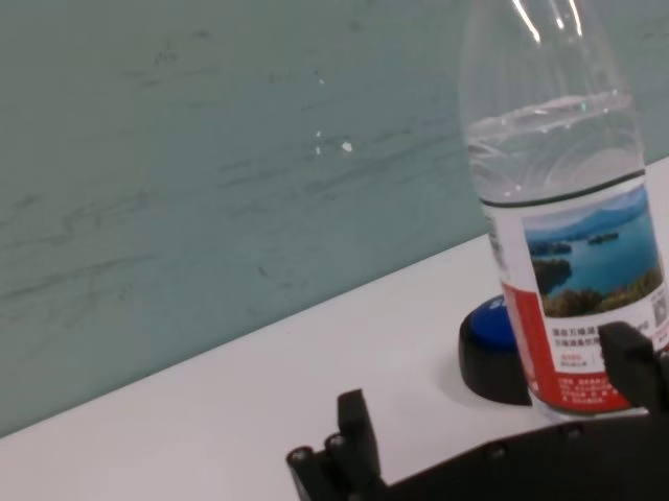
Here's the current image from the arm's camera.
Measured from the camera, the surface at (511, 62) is 0.215 m away.
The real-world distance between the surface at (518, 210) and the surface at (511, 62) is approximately 0.051 m.
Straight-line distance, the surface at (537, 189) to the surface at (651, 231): 0.050 m.
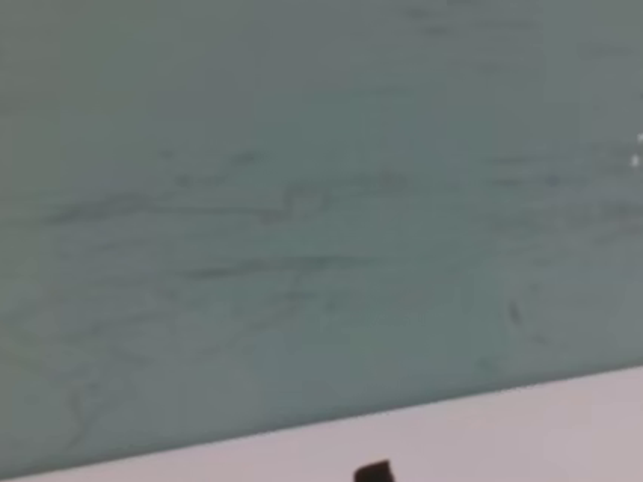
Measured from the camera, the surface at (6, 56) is 0.478 m away.
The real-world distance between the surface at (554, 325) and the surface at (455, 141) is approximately 0.131 m.
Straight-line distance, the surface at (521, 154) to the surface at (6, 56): 0.282 m.
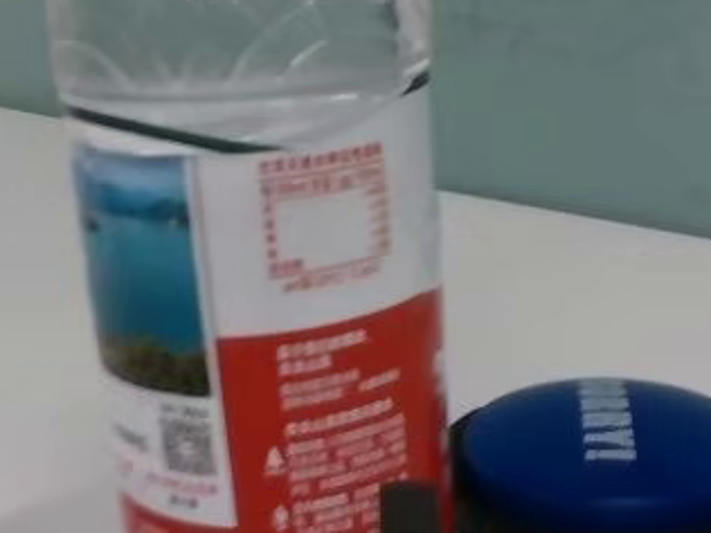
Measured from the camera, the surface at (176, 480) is 0.233 m away.
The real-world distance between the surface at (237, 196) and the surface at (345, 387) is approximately 0.038 m.
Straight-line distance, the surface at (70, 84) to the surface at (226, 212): 0.034 m.
